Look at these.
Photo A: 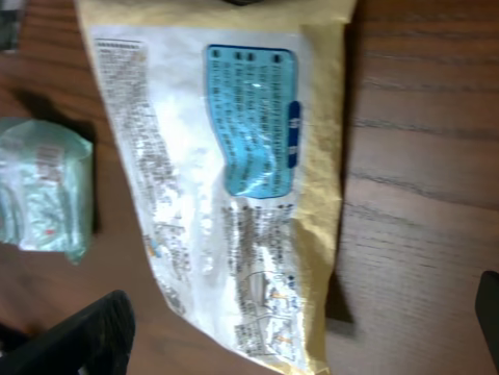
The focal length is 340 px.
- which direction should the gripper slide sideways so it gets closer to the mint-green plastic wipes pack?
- left
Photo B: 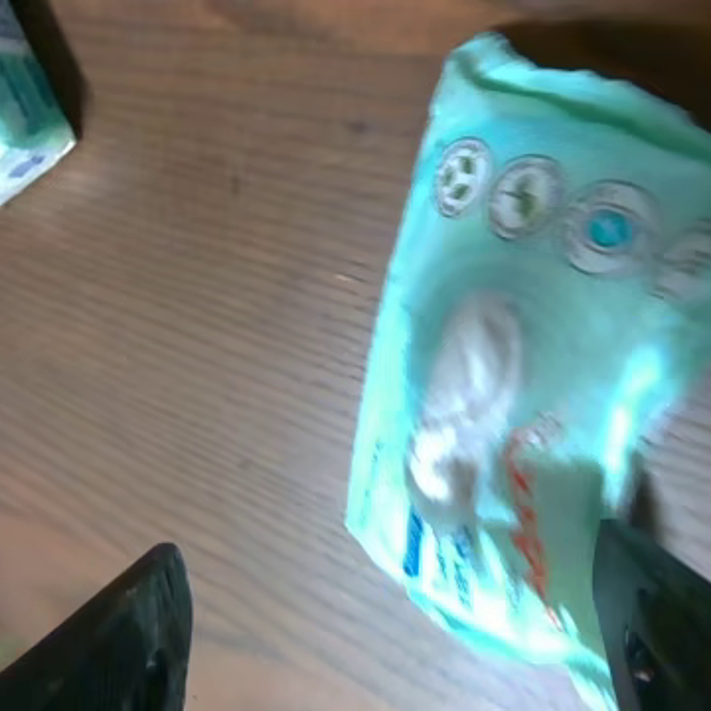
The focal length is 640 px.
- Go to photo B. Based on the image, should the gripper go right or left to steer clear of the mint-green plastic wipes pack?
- left
